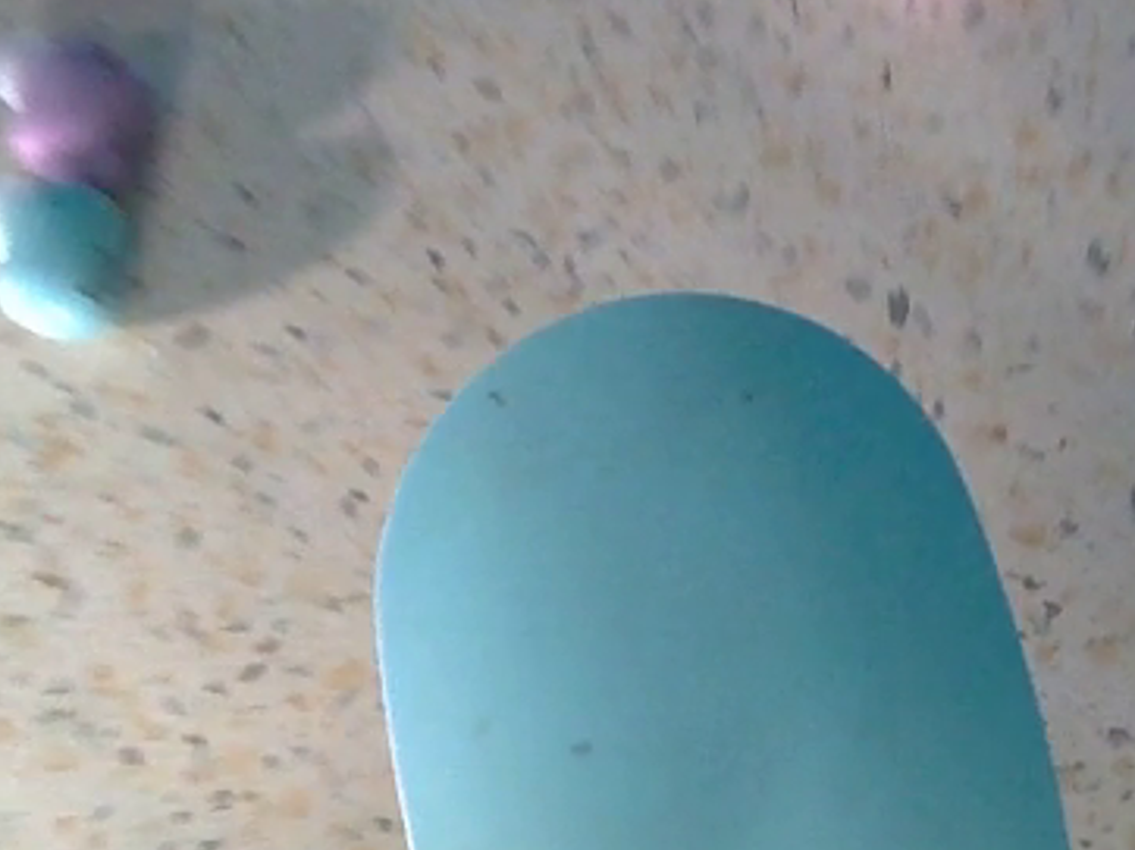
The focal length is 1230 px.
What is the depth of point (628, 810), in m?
0.073
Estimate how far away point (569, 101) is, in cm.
17.2
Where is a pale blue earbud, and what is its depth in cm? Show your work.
Position in the image: (51, 258)
Opposite edges: (45, 183), (45, 337)
Size in the image = 337 − 183 = 154 px
Real size ≈ 2.0 cm
Distance = focal length × real size / size in the image = 1230 × 2.0 / 154 = 16.0 cm
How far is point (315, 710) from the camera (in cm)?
15.5
